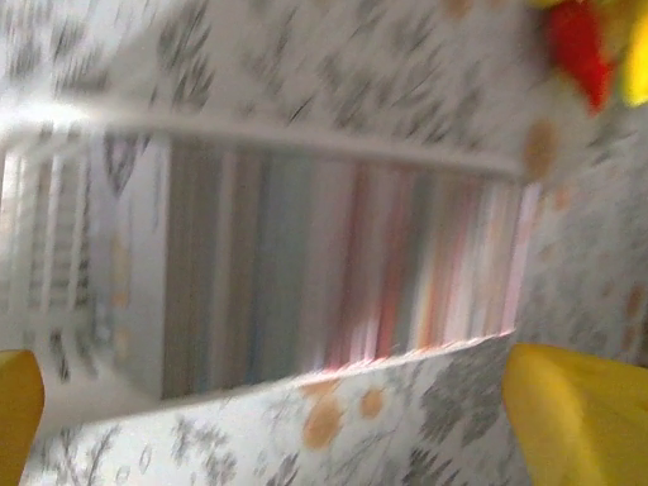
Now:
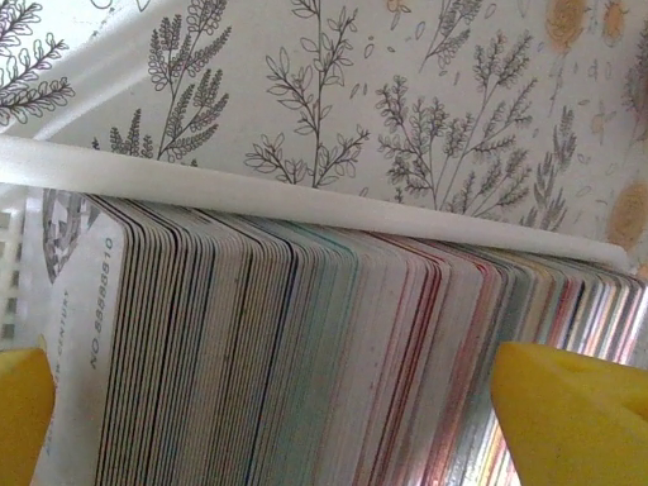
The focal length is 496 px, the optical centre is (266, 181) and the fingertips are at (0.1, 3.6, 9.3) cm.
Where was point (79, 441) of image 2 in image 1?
[150, 281]
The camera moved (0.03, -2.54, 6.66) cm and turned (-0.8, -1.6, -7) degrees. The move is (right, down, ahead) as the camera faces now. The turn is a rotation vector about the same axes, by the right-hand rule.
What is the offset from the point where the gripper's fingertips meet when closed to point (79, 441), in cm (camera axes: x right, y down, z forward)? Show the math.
Match in image 1: (150, 281)
Lens distortion: small
With the camera's turn undone = (150, 281) rotated by (0.8, 1.6, 7) degrees = (154, 259)
Parallax in y = 259 - 441 = -182 px
Pixels from centre = 259 - 181 = 78 px
Depth = (focal length * move down - pixels from centre * move ahead) / parallax = (496 * (-2.54) - 78 * 6.66) / (-182) = (-1259.84 - 519.48) / (-182) = -1779.32 / (-182) = 9.8 cm
Right of the camera = (x - centre x) * depth / focal length = (79 - 266) * 9.8 / 496 = -3.7 cm
Down from the camera = (y - centre y) * depth / focal length = (441 - 181) * 9.8 / 496 = 5.1 cm
Offset = (right, down, depth) - fingertips = (-3.7, 5.1, 9.8) - (0.1, 3.6, 9.3) = (-3.8, 1.5, 0.5) cm
Between the fingers? maybe
